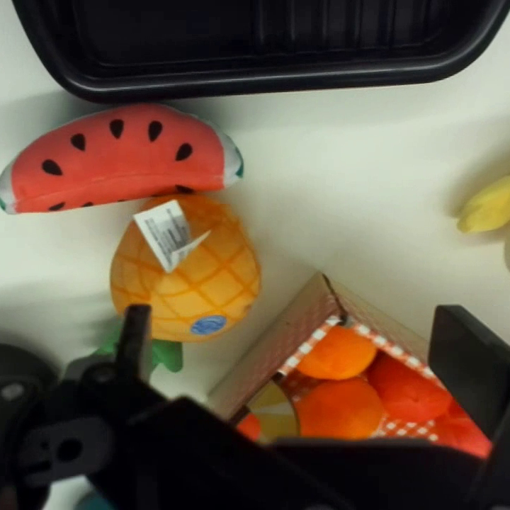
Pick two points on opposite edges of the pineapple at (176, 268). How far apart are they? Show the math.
True size ≈ 8.5 cm
Edges: (110, 268), (261, 268)
Size in pixels = 261 − 110 = 151 px
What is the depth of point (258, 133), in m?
0.314
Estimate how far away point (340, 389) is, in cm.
32.6
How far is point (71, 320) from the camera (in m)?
0.389
